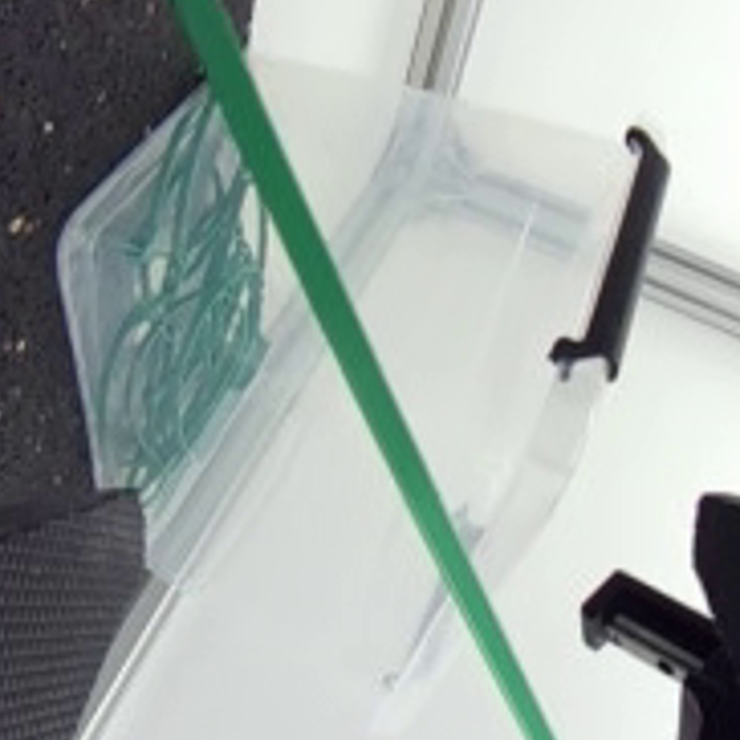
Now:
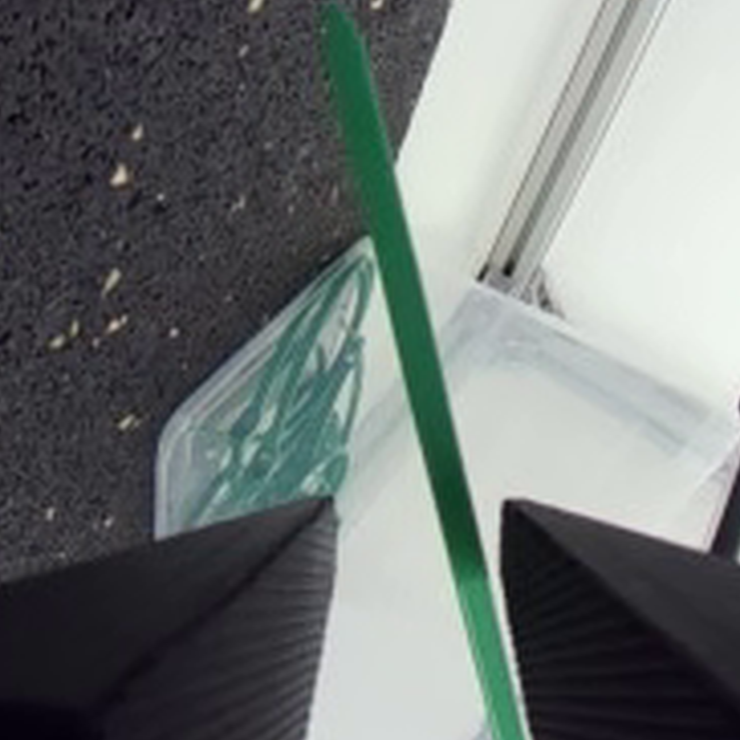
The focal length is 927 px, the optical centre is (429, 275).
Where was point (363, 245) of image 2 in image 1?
[240, 59]
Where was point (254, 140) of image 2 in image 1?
out of view
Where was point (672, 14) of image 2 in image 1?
out of view
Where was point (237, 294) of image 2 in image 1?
[111, 94]
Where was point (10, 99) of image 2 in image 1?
out of view
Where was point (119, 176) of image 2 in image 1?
out of view
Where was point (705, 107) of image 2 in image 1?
out of view
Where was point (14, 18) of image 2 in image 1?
out of view
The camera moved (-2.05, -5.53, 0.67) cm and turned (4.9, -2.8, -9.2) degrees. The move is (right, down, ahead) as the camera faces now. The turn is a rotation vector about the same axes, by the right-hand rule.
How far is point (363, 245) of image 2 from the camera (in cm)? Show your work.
Match in image 1: (240, 59)
Lens distortion: too large to triangulate
Depth ≈ 37.4 cm
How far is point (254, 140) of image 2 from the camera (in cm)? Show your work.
Match in image 1: out of view, so can't triangulate
Depth ≈ 24.1 cm
